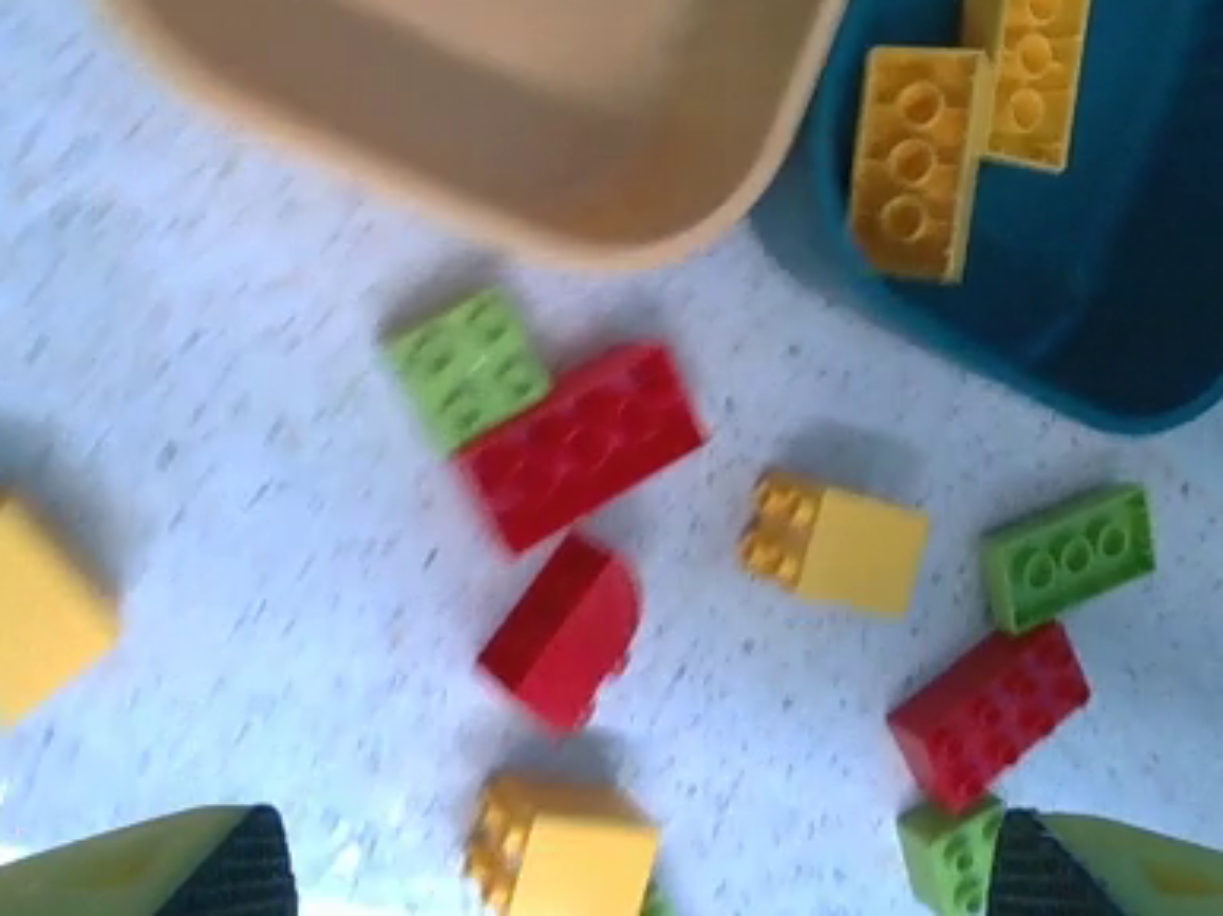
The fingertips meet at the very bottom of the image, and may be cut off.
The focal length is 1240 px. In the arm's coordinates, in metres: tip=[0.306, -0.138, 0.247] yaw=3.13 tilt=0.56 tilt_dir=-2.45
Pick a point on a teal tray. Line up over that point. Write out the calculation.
Teal tray: pixel (1199, 42)
Spot straight below the gripper: (236, 453)
Offset right in the picture ≈ 0.308 m
Offset up in the picture ≈ 0.121 m
Picture right, in the arm's axes = (cos(yaw), sin(yaw)) = (cos(3.13), sin(3.13)) = (-1.000, 0.012)
Picture up, in the arm's axes = (-sin(yaw), cos(yaw)) = (-0.012, -1.000)
Move = offset right * picture right + offset up * picture up = 0.308 * (-1.000, 0.012) + 0.121 * (-0.012, -1.000) = (-0.309, -0.117) m
Goal = tip + move = (0.306, -0.138) + (-0.309, -0.117) = (-0.003, -0.255) m
Length of the move = sqrt((-0.309)^2 + (-0.117)^2) = 0.330 m
Lined up before moving (within 0.02 m)? 0.330 >= 0.02, so no
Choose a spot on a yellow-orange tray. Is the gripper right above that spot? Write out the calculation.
Yellow-orange tray: pixel (245, 11)
Spot straight below the gripper: (236, 453)
Offset right in the picture ≈ 0.005 m
Offset up in the picture ≈ 0.107 m
Picture right, in the arm's axes = (cos(yaw), sin(yaw)) = (cos(3.13), sin(3.13)) = (-1.000, 0.012)
Picture up, in the arm's axes = (-sin(yaw), cos(yaw)) = (-0.012, -1.000)
Move = offset right * picture right + offset up * picture up = 0.005 * (-1.000, 0.012) + 0.107 * (-0.012, -1.000) = (-0.006, -0.107) m
Goal = tip + move = (0.306, -0.138) + (-0.006, -0.107) = (0.300, -0.245) m
Length of the move = sqrt((-0.006)^2 + (-0.107)^2) = 0.107 m
Lined up (within 0.02 m)? 0.107 >= 0.02, so no
